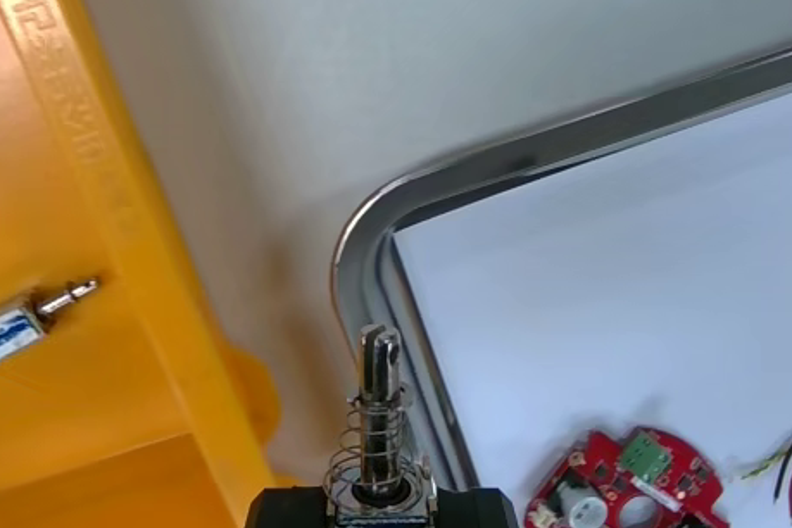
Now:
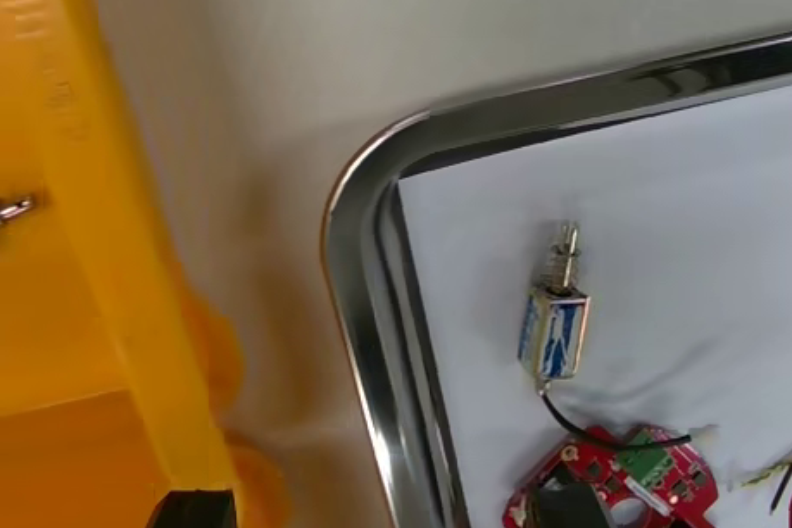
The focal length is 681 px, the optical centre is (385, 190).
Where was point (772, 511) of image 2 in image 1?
[775, 500]
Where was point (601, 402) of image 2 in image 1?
[601, 411]
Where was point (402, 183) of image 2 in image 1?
[398, 235]
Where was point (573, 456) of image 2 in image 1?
[580, 461]
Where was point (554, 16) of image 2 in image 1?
[509, 83]
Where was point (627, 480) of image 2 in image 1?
[633, 480]
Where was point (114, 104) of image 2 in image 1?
[157, 202]
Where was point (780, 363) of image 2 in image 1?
[759, 360]
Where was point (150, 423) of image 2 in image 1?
[205, 451]
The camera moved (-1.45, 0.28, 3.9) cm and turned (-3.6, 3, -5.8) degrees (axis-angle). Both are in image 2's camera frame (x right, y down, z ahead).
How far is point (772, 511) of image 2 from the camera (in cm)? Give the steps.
In image 1: (775, 500)
Lens distortion: small
Without the rotation = (775, 500) rotated by (3.6, -3, 5.8) degrees = (690, 476)
Disparity in x = 690 - 772 = -82 px
Pixels from centre = 690 - 385 = 305 px
Depth = (focal length × move right - pixels from centre × move ahead) / disparity = (681 × (-1.45) - 305 × 3.9) / (-82) = (-987.45 - 1189.5) / (-82) = -2176.95 / (-82) = 26.5 cm
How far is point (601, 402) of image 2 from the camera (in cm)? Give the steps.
In image 1: (601, 411)
Lens distortion: small
Without the rotation = (601, 411) rotated by (3.6, -3, 5.8) degrees = (538, 380)
Disparity in x = 538 - 601 = -63 px
Pixels from centre = 538 - 385 = 153 px
Depth = (focal length × move right - pixels from centre × move ahead) / disparity = (681 × (-1.45) - 153 × 3.9) / (-63) = (-987.45 - 596.7) / (-63) = -1584.15 / (-63) = 25.1 cm
